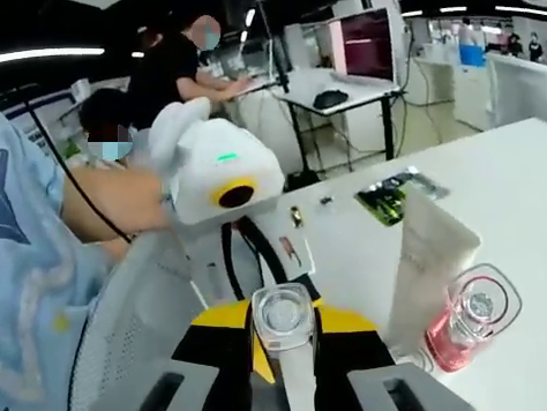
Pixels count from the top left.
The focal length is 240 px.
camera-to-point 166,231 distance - 0.3 m
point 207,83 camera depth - 1.2 m
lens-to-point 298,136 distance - 1.6 m
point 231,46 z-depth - 3.4 m
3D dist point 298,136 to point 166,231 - 1.4 m
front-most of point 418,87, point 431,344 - Point 431,344
